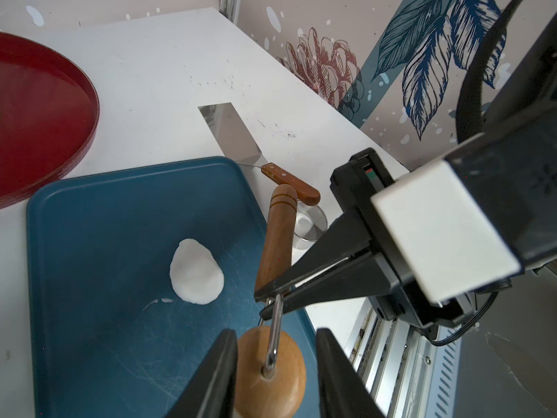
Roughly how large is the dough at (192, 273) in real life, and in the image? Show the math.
True size ≈ 7.6 cm
Edges: (177, 247), (210, 302)
Size in the image = sqrt((210 - 177)^2 + (302 - 247)^2) = 64 px
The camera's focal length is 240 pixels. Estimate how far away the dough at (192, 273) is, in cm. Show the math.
Distance from the camera = focal length * true size / size in the image = 240 * 7.6 / 64 = 28.5 cm
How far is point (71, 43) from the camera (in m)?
0.432
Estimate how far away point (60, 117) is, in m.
0.347
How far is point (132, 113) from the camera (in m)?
0.399
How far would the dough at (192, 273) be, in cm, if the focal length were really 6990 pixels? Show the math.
Distance from the camera = focal length * true size / size in the image = 6990 * 7.6 / 64 = 830.1 cm
